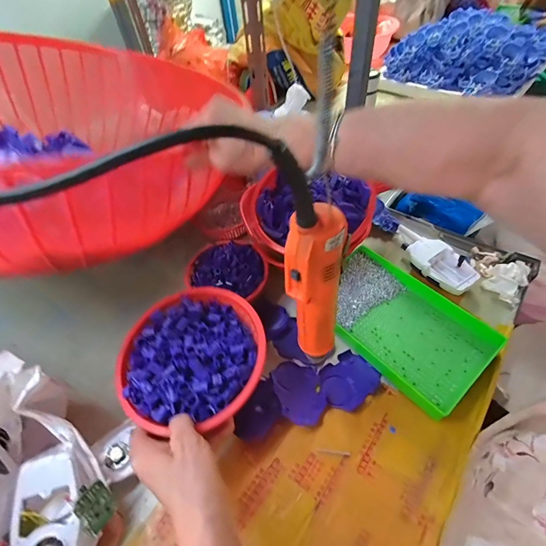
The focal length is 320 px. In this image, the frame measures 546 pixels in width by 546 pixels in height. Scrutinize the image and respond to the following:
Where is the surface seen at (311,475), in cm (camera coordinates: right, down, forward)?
(4.5, 23.9, 37.2)

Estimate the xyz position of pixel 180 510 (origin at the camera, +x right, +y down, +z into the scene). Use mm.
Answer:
(-76, 195, 260)

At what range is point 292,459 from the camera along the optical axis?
0.385 metres

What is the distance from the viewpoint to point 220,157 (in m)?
0.355

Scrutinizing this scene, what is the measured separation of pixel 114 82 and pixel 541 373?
1202 millimetres

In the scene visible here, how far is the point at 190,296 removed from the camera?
441mm

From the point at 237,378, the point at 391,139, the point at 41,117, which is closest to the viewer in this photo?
the point at 391,139

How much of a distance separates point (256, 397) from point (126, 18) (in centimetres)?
82.7

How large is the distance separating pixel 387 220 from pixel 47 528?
2.087 ft

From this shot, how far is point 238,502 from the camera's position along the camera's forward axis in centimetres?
36.2

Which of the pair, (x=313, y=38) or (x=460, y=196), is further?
(x=313, y=38)

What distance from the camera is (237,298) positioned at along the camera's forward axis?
42.6 centimetres

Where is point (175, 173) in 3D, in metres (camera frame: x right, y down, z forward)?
(-0.116, -0.118, 0.377)

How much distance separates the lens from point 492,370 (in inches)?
16.29

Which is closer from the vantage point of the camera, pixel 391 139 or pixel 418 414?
pixel 391 139

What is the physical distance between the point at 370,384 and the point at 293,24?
99.6 cm

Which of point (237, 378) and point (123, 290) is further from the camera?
point (123, 290)

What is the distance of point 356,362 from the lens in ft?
1.465

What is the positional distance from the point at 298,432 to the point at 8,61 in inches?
34.12

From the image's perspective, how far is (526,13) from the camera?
4.158 ft

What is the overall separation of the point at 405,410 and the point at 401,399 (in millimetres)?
14

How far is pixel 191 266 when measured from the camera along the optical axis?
0.537 meters

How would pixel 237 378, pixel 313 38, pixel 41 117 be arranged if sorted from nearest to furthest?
1. pixel 237 378
2. pixel 41 117
3. pixel 313 38
